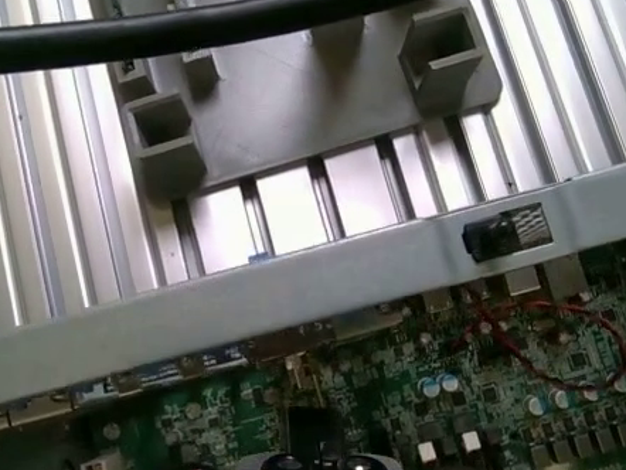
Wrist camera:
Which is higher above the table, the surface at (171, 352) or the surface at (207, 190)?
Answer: surface at (171, 352)
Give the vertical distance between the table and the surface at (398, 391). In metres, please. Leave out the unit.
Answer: 0.019
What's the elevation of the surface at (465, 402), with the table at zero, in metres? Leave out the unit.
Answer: 0.022
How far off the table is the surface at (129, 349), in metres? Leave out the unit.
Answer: 0.171
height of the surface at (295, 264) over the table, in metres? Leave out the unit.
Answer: 0.171
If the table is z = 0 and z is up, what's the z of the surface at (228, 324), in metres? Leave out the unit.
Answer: 0.171
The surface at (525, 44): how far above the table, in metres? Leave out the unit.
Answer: 0.000
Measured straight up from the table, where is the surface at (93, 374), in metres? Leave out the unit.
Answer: 0.170
